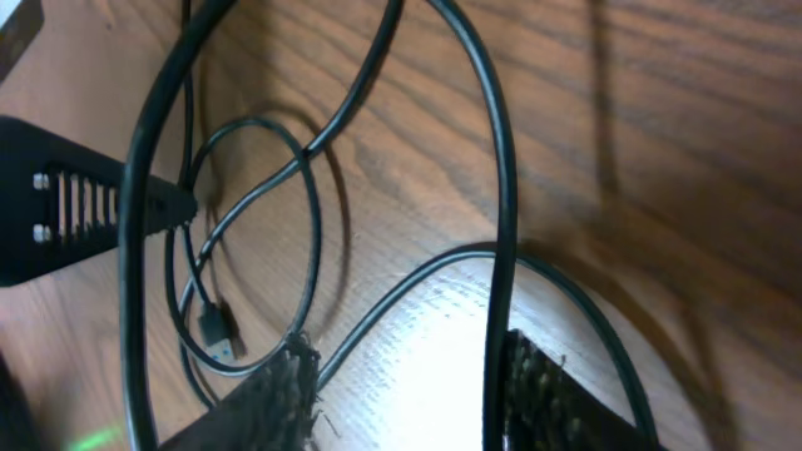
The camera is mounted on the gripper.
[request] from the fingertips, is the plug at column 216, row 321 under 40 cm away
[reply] yes
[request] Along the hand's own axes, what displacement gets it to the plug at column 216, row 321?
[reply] 9.7 cm to the left, 6.6 cm down, 10.3 cm forward
